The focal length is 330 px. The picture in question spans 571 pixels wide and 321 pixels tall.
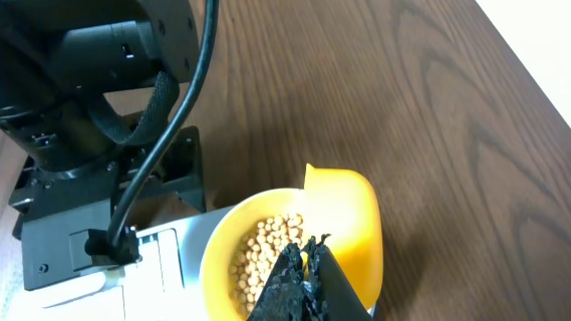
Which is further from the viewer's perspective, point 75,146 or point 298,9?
point 298,9

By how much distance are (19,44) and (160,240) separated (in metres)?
0.197

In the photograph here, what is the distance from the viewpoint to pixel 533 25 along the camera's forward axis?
0.357 metres

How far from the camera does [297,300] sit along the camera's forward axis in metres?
0.066

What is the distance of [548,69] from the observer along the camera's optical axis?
1.164 feet

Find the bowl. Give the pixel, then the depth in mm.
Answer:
[218,271], 242 mm

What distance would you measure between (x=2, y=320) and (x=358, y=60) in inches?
17.24

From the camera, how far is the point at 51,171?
0.685ft

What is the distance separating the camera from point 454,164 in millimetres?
335

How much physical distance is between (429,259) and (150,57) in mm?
285

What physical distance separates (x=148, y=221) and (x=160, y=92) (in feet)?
0.668

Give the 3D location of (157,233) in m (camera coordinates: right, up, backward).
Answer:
(-0.117, -0.066, -0.300)

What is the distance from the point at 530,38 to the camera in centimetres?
36.4

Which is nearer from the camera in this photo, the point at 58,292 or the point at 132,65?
the point at 132,65

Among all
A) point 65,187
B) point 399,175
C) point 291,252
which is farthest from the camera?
point 399,175

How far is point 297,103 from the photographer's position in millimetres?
368

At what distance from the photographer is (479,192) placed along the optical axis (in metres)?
0.324

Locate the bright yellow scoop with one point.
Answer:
(353, 221)

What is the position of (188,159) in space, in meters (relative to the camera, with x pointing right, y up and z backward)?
(-0.072, 0.000, -0.244)
